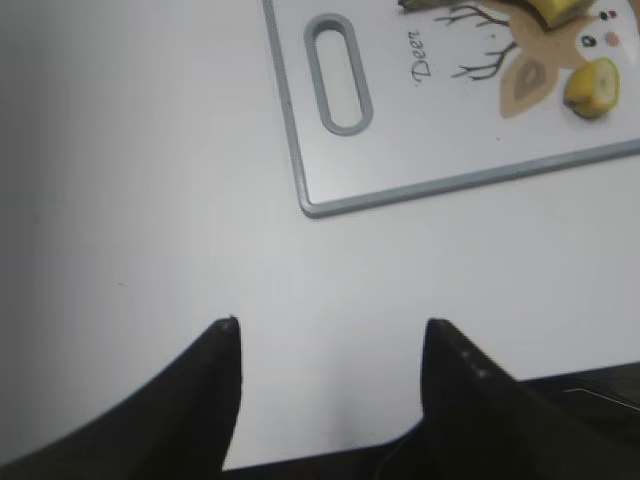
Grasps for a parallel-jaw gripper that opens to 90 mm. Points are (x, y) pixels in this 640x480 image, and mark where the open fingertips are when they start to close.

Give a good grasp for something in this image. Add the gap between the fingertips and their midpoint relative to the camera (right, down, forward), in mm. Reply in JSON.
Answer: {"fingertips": [[551, 87], [625, 96]], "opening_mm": 51, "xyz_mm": [192, -96, 359]}

